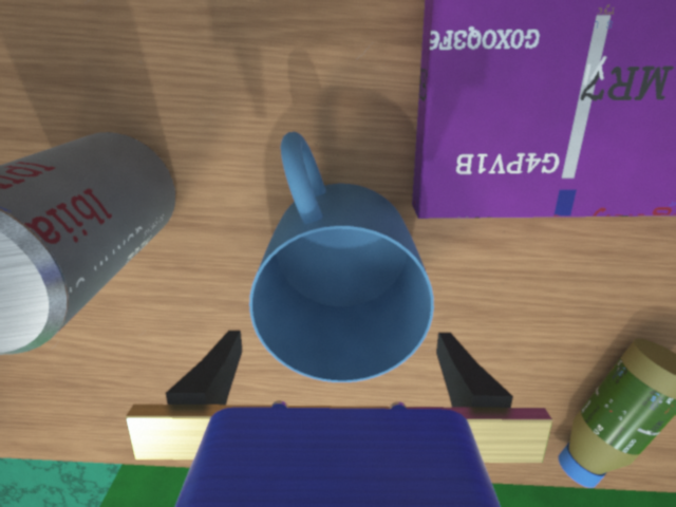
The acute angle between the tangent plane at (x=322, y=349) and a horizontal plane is 89 degrees.
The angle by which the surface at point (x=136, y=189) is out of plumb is 0 degrees.
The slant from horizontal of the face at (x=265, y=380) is 0 degrees.
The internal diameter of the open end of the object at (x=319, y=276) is 9 centimeters.
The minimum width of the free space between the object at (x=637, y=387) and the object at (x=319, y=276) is 16 centimeters.
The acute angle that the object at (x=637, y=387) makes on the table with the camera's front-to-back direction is 17 degrees.
